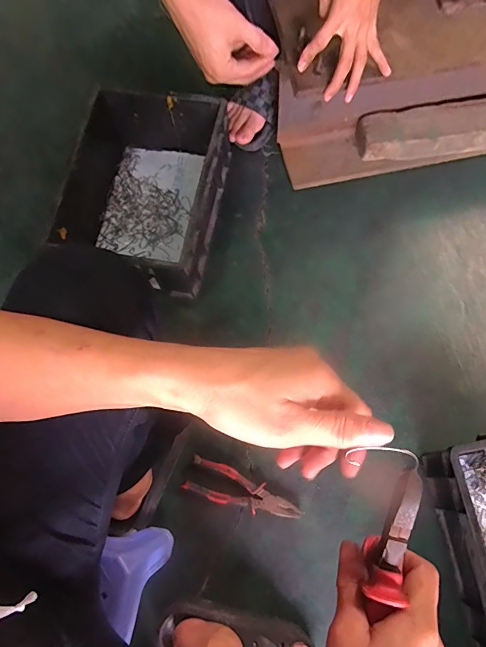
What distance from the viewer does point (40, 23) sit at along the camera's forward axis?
1166mm

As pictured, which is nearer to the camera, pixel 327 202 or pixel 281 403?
pixel 281 403

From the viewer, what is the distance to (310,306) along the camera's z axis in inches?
28.57

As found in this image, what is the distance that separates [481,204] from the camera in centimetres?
84.4

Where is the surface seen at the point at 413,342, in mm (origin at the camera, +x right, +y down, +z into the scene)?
(321, 47, 710)

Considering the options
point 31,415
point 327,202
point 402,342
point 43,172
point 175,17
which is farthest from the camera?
point 43,172

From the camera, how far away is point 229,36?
567 millimetres

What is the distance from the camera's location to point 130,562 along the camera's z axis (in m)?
0.447

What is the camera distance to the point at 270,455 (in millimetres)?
621

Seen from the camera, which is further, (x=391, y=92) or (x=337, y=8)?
(x=391, y=92)

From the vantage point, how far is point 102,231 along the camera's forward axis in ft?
2.645

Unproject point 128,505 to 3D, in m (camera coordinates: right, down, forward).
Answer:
(-0.173, 0.279, 0.531)

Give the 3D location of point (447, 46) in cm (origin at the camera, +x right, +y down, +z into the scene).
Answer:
(32.2, -41.3, 68.8)

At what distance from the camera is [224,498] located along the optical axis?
1.903 ft

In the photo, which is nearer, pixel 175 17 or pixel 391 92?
pixel 175 17

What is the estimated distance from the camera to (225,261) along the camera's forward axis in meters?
0.779

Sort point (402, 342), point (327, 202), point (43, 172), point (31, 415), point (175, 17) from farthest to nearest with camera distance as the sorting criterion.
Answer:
point (43, 172)
point (327, 202)
point (402, 342)
point (175, 17)
point (31, 415)

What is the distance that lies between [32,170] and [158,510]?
2.646 feet

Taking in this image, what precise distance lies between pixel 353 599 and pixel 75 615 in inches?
11.78

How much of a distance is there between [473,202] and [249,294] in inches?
20.51

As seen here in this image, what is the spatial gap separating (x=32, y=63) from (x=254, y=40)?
33.58 inches

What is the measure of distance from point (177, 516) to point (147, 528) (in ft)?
0.167

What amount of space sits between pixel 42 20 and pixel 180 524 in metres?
1.298
